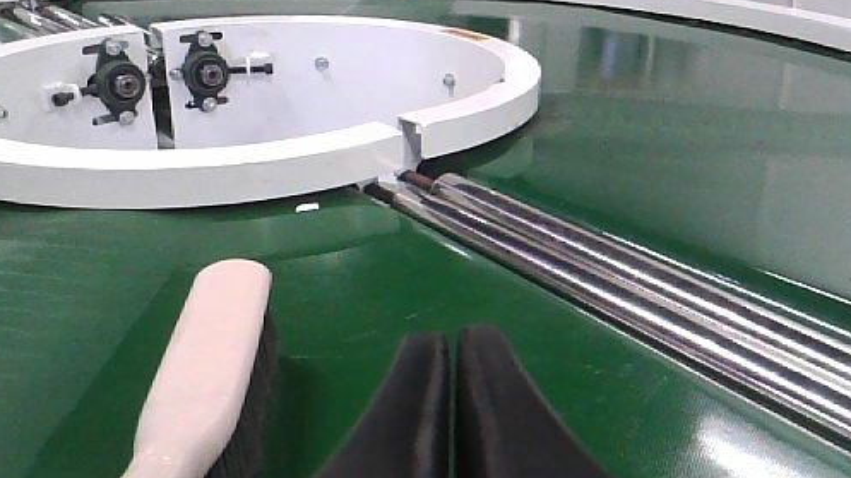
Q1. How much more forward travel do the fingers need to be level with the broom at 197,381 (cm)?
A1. Roughly 17.9 centimeters.

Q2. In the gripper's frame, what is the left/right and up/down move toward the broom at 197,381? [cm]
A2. Left by 9.5 centimeters / down by 12.0 centimeters.

